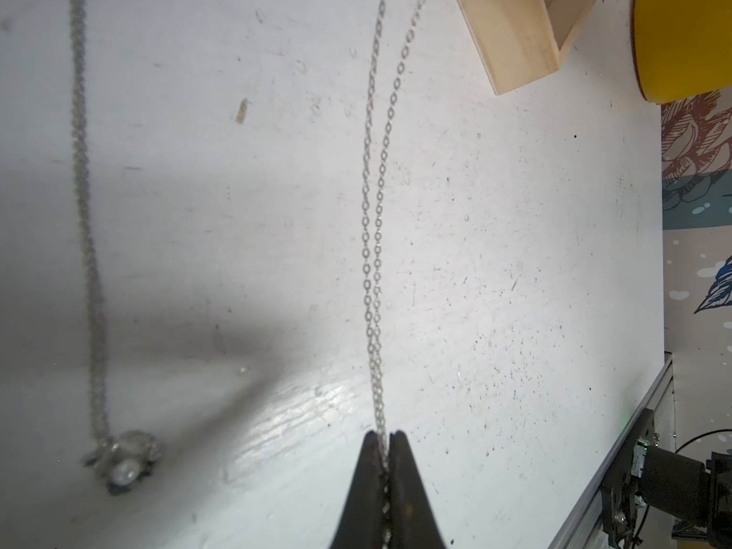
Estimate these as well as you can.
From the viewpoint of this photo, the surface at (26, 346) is 8.0 centimetres away.
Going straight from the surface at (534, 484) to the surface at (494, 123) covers 24.7 centimetres.
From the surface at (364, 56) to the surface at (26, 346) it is 14.2 centimetres.
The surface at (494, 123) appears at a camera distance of 19.7 centimetres.
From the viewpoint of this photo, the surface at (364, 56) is 13.5 centimetres away.
